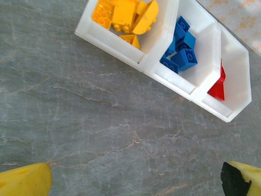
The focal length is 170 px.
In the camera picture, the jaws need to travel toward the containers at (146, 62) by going up.
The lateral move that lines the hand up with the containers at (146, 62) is 1.7 cm right.
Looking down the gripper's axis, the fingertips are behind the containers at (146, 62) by 21.6 cm.
